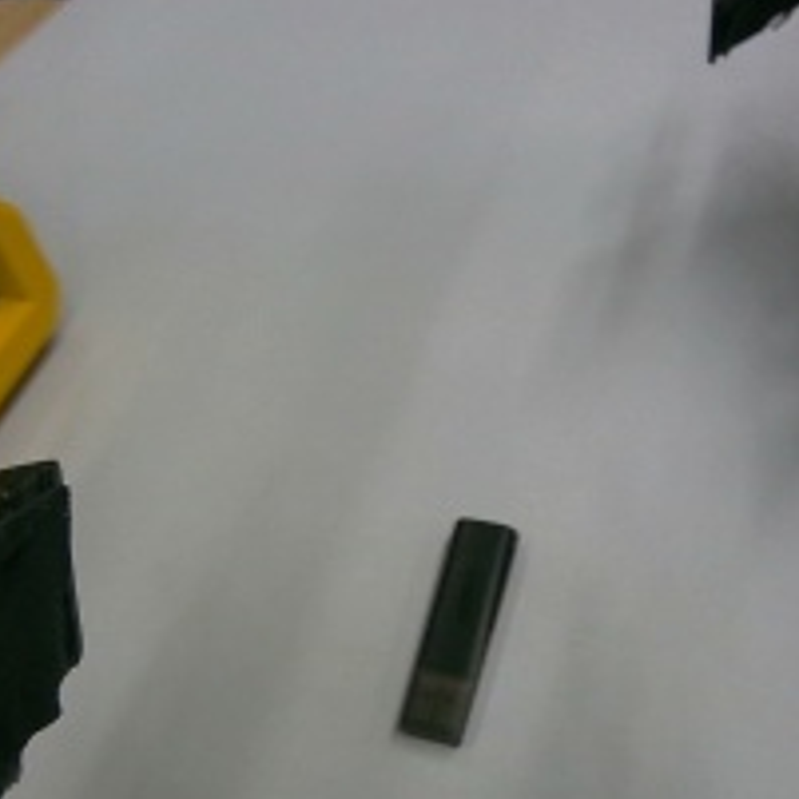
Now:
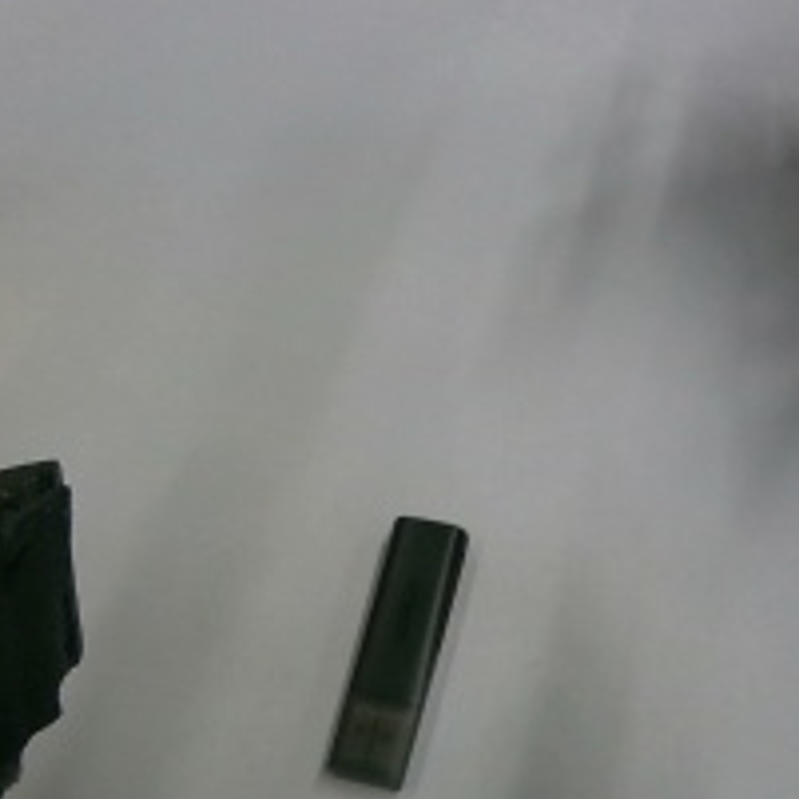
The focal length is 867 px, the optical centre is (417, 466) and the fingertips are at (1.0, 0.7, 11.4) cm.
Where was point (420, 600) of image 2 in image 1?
[477, 589]
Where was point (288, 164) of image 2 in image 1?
[360, 212]
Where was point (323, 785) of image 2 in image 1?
[395, 741]
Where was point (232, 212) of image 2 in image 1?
[310, 256]
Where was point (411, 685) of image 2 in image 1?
[469, 659]
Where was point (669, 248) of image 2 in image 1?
[701, 281]
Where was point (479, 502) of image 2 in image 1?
[528, 506]
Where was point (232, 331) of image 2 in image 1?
[310, 362]
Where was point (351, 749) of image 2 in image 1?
[419, 711]
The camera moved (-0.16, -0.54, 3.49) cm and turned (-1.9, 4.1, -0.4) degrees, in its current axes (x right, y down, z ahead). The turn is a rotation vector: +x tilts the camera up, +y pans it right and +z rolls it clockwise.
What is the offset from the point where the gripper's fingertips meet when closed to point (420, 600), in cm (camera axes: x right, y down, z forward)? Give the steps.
In image 1: (477, 589)
Lens distortion: small
With the camera's turn undone = (477, 589) rotated by (1.9, -4.1, 0.4) degrees = (414, 560)
Disparity in y = 560 − 600 = -40 px
Pixels from centre = 560 − 466 = 94 px
Depth = (focal length × move down − pixels from centre × move ahead) / disparity = (867 × (-0.54) − 94 × 3.49) / (-40) = (-468.18 − 328.06) / (-40) = -796.24 / (-40) = 19.9 cm
Right of the camera = (x − centre x) × depth / focal length = (420 − 417) × 19.9 / 867 = 0.1 cm
Down from the camera = (y − centre y) × depth / focal length = (600 − 466) × 19.9 / 867 = 3.1 cm
Offset = (right, down, depth) − fingertips = (0.1, 3.1, 19.9) − (1.0, 0.7, 11.4) = (-0.9, 2.4, 8.5) cm
Would the fingertips close on that exact spot? no
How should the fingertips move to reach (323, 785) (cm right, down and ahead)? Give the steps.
In image 1: (395, 741)
Lens distortion: small
With the camera's turn undone = (395, 741) rotated by (1.9, -4.1, 0.4) degrees = (331, 710)
Disparity in y = 710 − 785 = -75 px
Pixels from centre = 710 − 466 = 244 px
Depth = (focal length × move down − pixels from centre × move ahead) / disparity = (867 × (-0.54) − 244 × 3.49) / (-75) = (-468.18 − 851.56) / (-75) = -1319.74 / (-75) = 17.6 cm
Right of the camera = (x − centre x) × depth / focal length = (323 − 417) × 17.6 / 867 = -1.9 cm
Down from the camera = (y − centre y) × depth / focal length = (785 − 466) × 17.6 / 867 = 6.5 cm
Offset = (right, down, depth) − fingertips = (-1.9, 6.5, 17.6) − (1.0, 0.7, 11.4) = (-2.9, 5.8, 6.2) cm
Would the fingertips close on that exact spot? no
